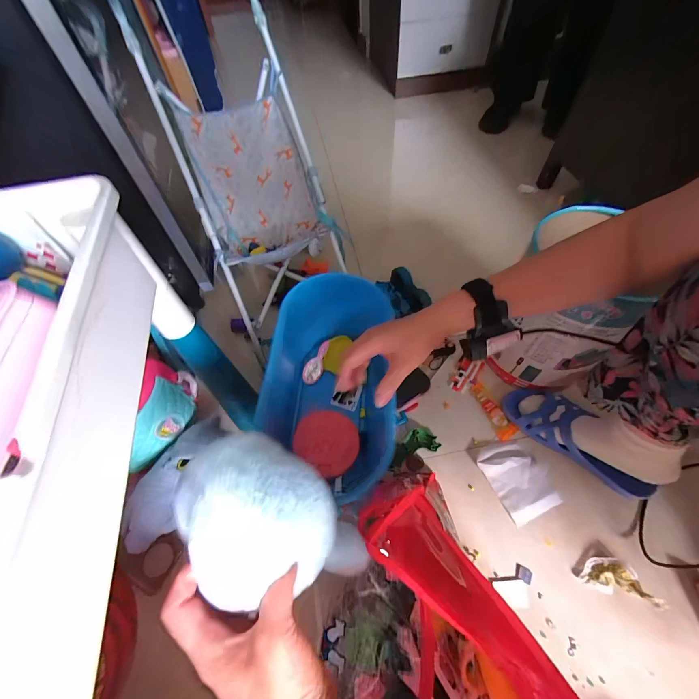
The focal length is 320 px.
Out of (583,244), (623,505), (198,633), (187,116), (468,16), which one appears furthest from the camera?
(468,16)

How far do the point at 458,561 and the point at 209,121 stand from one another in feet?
2.71

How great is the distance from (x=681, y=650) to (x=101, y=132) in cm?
115.1

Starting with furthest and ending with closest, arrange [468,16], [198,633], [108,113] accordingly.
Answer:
1. [468,16]
2. [108,113]
3. [198,633]

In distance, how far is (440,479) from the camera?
0.59 m

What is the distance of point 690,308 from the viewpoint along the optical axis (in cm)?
25.9

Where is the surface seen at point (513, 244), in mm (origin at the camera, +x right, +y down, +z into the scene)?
(772, -494, 1503)

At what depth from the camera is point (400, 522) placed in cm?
31.6

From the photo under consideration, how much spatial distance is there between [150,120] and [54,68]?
1.596ft

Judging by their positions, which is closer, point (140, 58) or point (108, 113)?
point (108, 113)

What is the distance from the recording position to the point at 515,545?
1.749ft

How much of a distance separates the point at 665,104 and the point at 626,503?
1132 mm

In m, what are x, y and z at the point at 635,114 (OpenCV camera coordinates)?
(0.849, -0.695, 0.944)

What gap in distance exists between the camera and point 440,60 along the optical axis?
1.57 meters

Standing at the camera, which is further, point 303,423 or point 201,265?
point 201,265

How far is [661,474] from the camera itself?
49.2 cm

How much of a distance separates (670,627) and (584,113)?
3.935 feet

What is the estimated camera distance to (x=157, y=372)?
546 mm

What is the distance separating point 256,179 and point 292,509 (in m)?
0.71

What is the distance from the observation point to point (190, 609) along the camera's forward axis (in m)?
0.23

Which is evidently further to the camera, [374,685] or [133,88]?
[133,88]

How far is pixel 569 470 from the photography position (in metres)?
0.58

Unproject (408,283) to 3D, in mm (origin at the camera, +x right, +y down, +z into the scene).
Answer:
(150, -169, 812)
